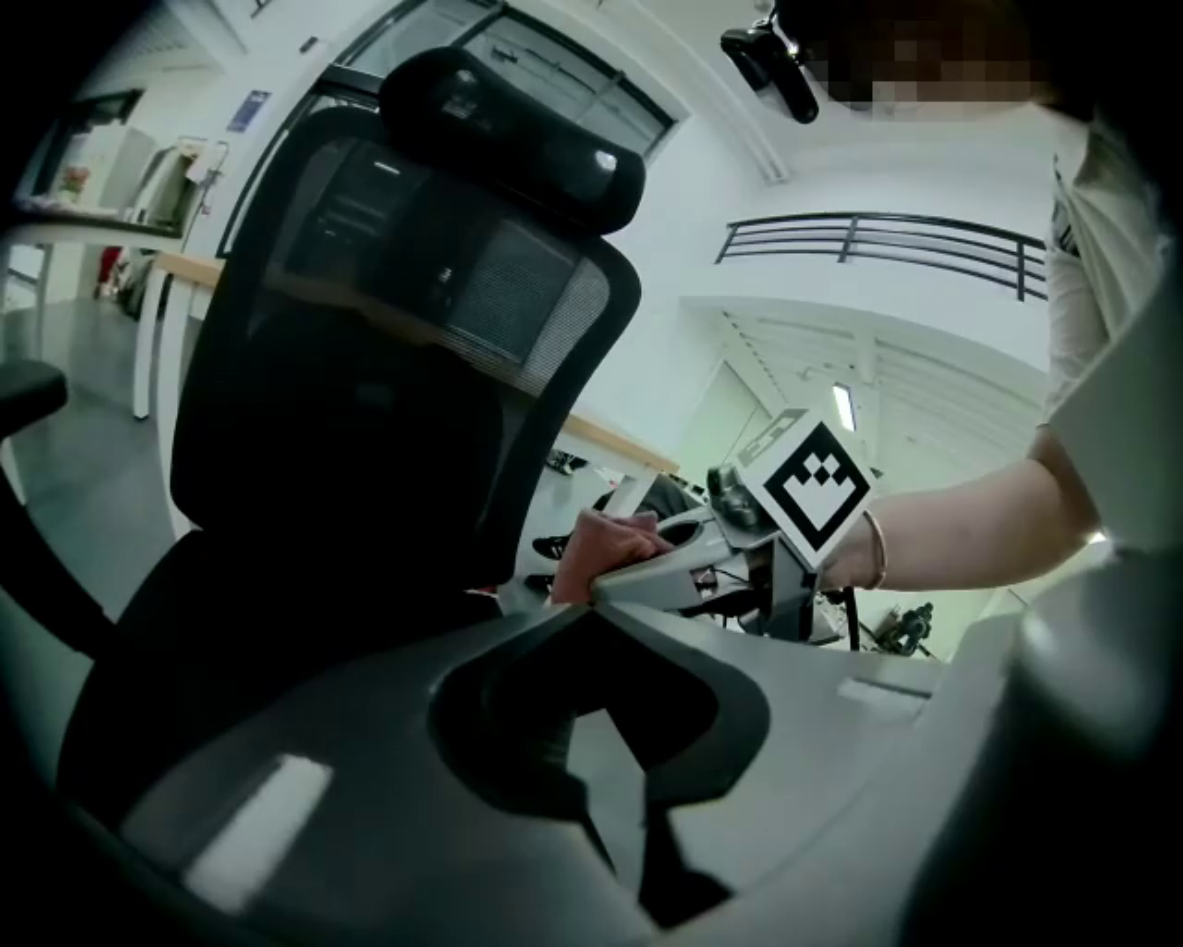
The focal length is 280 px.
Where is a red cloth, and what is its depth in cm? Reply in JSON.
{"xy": [605, 544], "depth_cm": 18.8}
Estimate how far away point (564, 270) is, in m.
0.313
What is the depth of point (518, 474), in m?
0.350
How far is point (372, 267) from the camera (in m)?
0.205
